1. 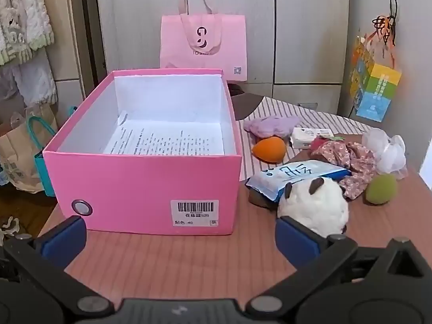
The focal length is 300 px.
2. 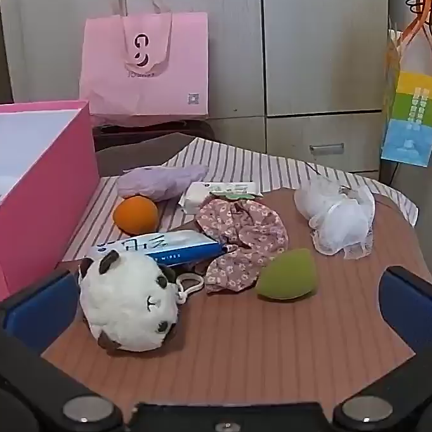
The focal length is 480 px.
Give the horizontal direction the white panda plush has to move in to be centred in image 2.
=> right
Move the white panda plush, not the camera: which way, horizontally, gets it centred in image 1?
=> left
